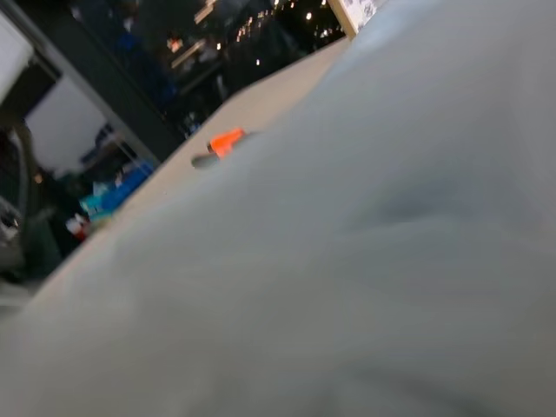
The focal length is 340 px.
Say how far the spot at pixel x=537, y=218 is from the spot at pixel x=518, y=367. (in m) -> 0.055 m
The spot at pixel x=537, y=218 or the spot at pixel x=498, y=400: which one is farther away from the camera? -> the spot at pixel x=537, y=218
How far is the spot at pixel x=517, y=391 from the spot at pixel x=537, y=243, in m? -> 0.050 m
